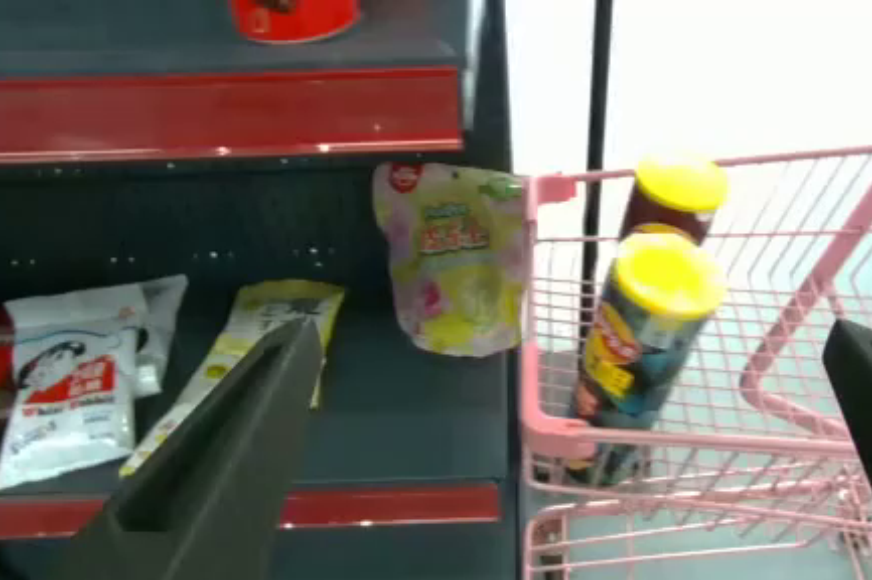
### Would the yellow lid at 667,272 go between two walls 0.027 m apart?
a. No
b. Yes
a

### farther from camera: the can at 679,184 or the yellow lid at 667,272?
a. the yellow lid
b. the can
b

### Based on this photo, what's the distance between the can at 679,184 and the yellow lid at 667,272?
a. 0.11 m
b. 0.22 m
a

